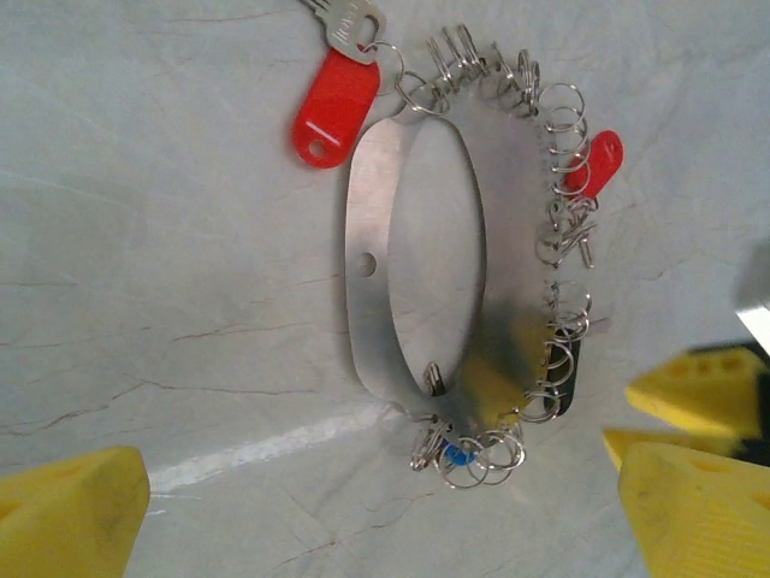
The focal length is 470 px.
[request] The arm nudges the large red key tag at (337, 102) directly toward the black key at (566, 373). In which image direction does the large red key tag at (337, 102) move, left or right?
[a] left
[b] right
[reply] b
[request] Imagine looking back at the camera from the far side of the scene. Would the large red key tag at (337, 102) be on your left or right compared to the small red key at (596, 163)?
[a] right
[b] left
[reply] a
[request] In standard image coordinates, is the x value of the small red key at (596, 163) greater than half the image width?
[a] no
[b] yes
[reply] b
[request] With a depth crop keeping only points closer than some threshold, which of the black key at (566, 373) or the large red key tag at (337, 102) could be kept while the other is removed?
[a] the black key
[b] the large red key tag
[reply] b
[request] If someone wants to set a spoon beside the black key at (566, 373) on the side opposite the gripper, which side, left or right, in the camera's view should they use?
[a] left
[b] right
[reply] b
